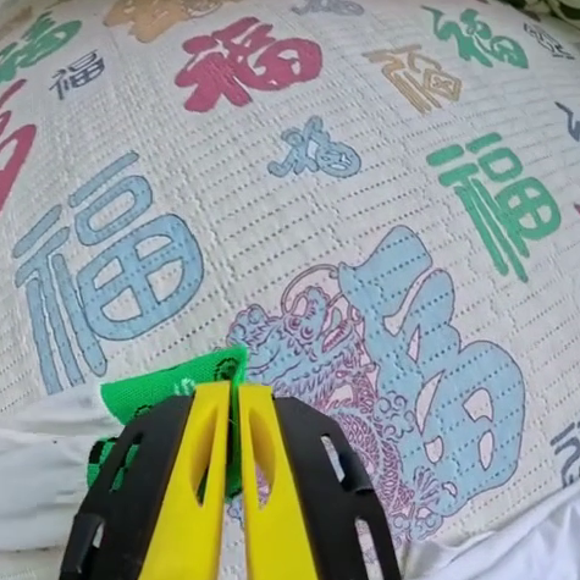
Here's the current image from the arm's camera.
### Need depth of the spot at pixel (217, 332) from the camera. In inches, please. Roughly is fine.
That's 7 in.

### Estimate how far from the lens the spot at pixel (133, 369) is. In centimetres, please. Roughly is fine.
18 cm from the camera.

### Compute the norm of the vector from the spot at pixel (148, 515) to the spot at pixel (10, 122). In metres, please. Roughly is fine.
Roughly 0.41 m in a straight line.

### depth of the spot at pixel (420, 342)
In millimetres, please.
182 mm.

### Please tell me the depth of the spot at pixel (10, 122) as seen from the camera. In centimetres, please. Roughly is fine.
It's 27 cm away.

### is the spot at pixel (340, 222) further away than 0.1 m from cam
yep

